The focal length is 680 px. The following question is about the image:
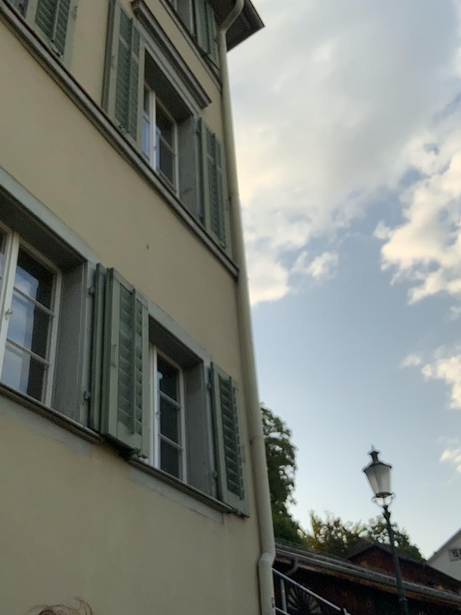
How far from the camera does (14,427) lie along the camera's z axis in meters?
3.30

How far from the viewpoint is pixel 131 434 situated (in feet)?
13.6

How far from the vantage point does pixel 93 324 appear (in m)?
4.23

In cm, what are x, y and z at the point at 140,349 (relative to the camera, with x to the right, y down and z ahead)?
(-61, 29, 455)

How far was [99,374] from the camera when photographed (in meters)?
4.07

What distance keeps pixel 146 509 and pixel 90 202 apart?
6.97 feet

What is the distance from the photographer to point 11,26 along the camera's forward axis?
452 centimetres

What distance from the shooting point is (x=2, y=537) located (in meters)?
2.99

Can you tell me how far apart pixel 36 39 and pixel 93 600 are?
3.69 metres

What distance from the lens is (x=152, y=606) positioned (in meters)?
3.85

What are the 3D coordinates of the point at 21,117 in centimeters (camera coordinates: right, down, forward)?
(-133, -120, 428)

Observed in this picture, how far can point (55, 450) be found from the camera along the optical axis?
3.53m

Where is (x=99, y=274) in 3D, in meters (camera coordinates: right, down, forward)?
(-0.86, -0.22, 4.41)

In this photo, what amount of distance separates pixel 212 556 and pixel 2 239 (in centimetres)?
260

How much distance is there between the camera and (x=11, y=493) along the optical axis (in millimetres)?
3136
